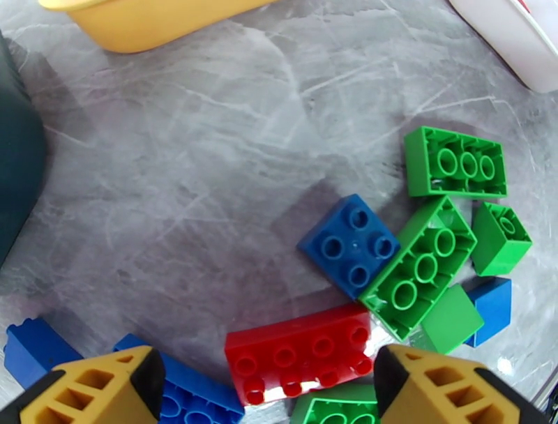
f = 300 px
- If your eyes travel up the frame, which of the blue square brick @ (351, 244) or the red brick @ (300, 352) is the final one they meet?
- the blue square brick
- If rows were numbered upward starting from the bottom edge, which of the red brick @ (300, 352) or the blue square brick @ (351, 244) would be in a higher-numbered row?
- the blue square brick
